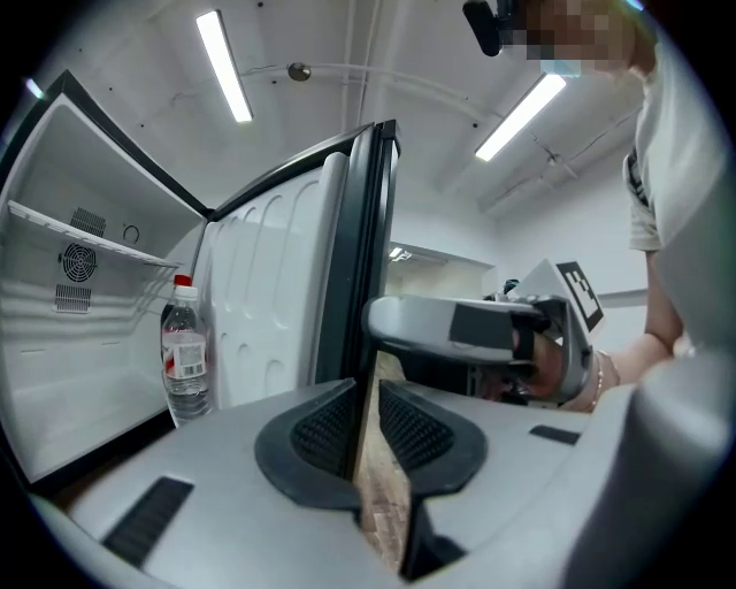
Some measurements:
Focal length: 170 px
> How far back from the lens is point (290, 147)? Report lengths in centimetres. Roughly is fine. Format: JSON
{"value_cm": 237}
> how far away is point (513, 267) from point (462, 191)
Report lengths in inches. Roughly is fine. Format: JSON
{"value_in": 66}
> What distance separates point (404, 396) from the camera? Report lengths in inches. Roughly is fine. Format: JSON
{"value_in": 3}
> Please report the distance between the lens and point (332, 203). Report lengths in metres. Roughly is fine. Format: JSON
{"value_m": 0.13}
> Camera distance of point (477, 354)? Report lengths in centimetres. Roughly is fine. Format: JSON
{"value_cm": 7}
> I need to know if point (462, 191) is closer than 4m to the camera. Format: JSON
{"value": true}
